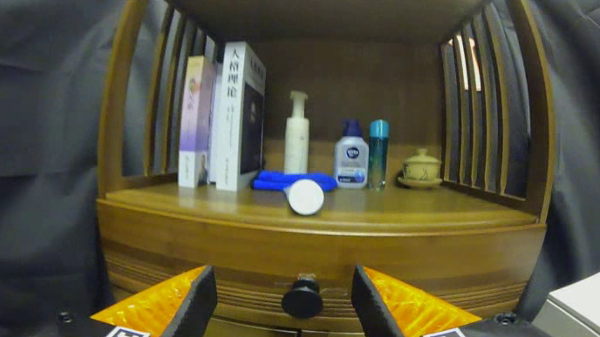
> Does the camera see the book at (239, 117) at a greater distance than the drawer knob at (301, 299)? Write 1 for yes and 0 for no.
1
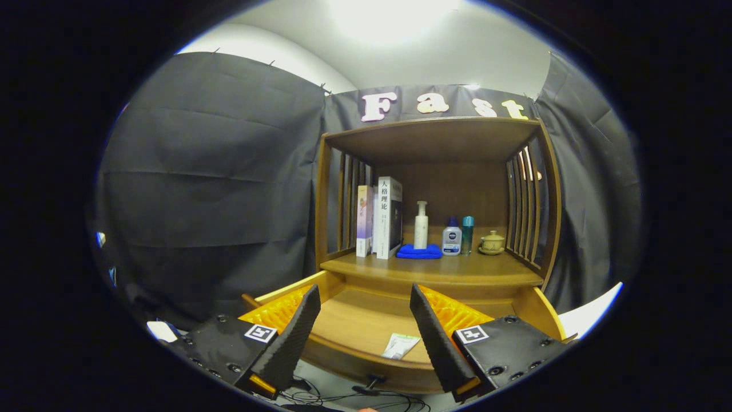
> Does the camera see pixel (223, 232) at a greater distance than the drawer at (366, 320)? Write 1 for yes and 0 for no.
1
